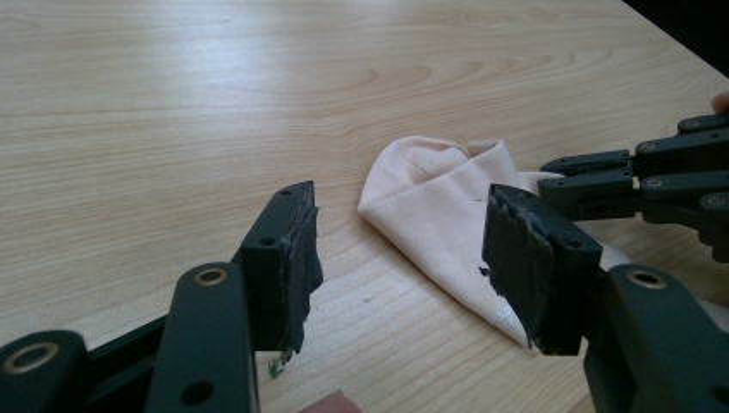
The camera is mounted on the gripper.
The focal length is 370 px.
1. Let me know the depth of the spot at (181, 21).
20.9 cm
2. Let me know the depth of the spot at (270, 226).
8.1 cm
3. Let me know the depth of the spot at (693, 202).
14.9 cm
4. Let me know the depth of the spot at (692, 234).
22.5 cm
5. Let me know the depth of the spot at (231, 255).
13.9 cm
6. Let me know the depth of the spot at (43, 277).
11.8 cm
